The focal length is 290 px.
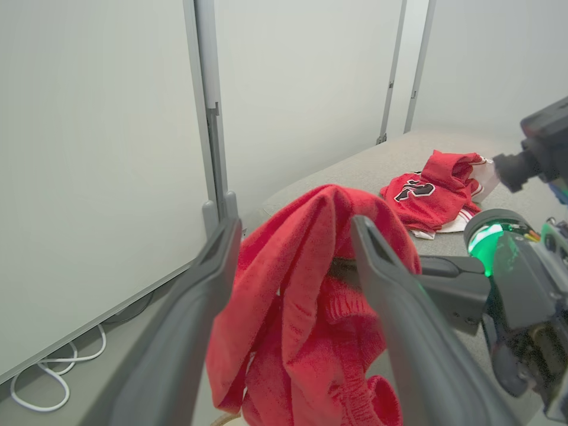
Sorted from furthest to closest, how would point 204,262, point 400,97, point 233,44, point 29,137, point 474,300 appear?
point 400,97 > point 233,44 > point 29,137 > point 474,300 > point 204,262

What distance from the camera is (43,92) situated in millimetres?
489

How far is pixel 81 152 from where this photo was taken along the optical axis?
563mm

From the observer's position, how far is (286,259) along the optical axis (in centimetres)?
11.9

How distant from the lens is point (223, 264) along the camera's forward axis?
3.40 inches

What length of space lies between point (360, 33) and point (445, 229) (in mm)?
978

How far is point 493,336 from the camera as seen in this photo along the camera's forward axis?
0.119 meters

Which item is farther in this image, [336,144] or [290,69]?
[336,144]

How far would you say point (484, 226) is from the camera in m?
0.178

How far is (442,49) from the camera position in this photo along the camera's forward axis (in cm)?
120.6

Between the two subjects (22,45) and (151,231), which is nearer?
(22,45)

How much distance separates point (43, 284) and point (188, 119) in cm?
45.8

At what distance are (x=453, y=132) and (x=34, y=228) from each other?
124.9 cm

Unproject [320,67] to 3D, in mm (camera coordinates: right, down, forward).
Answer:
(131, -515, 998)

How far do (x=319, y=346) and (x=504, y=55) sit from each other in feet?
4.680

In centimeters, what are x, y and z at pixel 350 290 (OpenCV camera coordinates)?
(3.6, 4.2, 15.3)

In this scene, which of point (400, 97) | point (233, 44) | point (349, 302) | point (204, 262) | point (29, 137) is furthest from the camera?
point (400, 97)

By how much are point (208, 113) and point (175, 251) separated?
37.8 centimetres

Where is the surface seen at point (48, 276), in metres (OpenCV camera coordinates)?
(-0.465, 0.126, 0.592)

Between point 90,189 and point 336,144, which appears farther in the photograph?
point 336,144

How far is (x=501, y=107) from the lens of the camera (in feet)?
3.711

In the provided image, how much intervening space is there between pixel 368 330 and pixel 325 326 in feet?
0.090

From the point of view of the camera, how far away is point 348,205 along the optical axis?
0.121 metres
